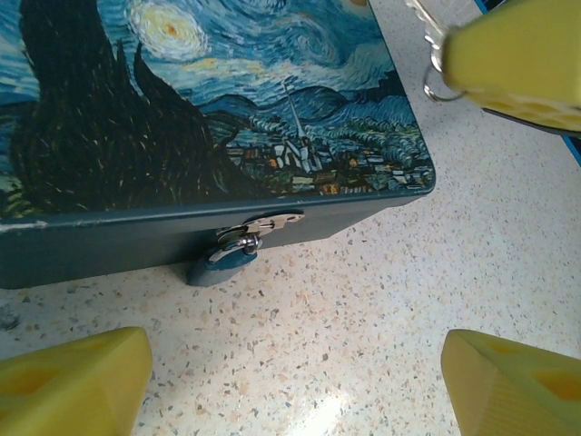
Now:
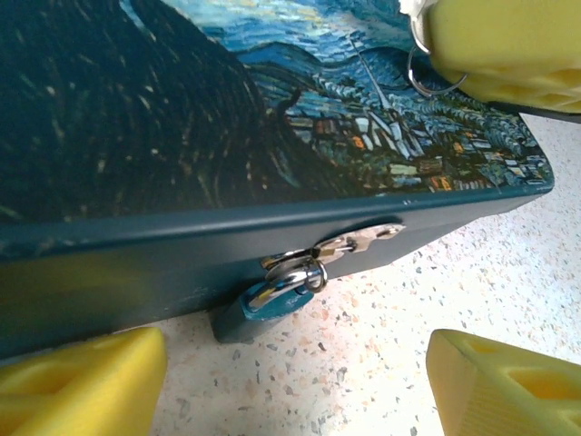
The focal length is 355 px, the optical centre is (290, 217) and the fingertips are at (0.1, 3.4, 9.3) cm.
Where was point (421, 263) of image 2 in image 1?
[353, 237]
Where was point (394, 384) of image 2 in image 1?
[315, 324]
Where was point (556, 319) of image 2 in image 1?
[466, 287]
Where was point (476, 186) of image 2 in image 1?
[358, 190]
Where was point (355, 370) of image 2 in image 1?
[285, 311]
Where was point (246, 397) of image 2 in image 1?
[201, 322]
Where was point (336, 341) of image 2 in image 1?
[273, 289]
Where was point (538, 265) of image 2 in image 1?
[461, 244]
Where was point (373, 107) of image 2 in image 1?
[290, 137]
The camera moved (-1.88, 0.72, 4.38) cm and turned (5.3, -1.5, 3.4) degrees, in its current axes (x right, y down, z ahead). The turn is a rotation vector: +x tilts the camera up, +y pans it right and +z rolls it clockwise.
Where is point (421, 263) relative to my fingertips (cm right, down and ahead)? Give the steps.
Match in image 1: (353, 237)
Lens distortion: small
With the camera's turn undone = (353, 237) rotated by (-5.3, 1.5, -3.4) degrees = (365, 266)
Disparity in x = 365 - 421 = -56 px
Pixels from centre = 365 - 290 = 75 px
Depth = (focal length × move right - pixels from centre × move ahead) / disparity = (355 × (-1.88) - 75 × 4.38) / (-56) = (-667.4 - 328.5) / (-56) = -995.9 / (-56) = 17.8 cm
Right of the camera = (x - centre x) × depth / focal length = (421 - 290) × 17.8 / 355 = 6.6 cm
Down from the camera = (y - centre y) × depth / focal length = (263 - 217) × 17.8 / 355 = 2.3 cm
From the fingertips = (right, down, depth) - fingertips = (6.6, 2.3, 17.8) - (0.1, 3.4, 9.3) = (6.5, -1.1, 8.5) cm
Would closing now pinch that exact spot? no
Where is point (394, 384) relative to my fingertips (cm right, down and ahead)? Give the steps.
Match in image 1: (315, 324)
Lens distortion: small
With the camera's turn undone = (315, 324) rotated by (-5.3, 1.5, -3.4) degrees = (333, 359)
Disparity in x = 333 - 394 = -61 px
Pixels from centre = 333 - 290 = 43 px
Depth = (focal length × move right - pixels from centre × move ahead) / disparity = (355 × (-1.88) - 43 × 4.38) / (-61) = (-667.4 - 188.34) / (-61) = -855.74 / (-61) = 14.0 cm
Right of the camera = (x - centre x) × depth / focal length = (394 - 290) × 14.0 / 355 = 4.1 cm
Down from the camera = (y - centre y) × depth / focal length = (384 - 217) × 14.0 / 355 = 6.6 cm
From the fingertips = (right, down, depth) - fingertips = (4.1, 6.6, 14.0) - (0.1, 3.4, 9.3) = (4.0, 3.2, 4.7) cm
Would closing now pinch that exact spot? no
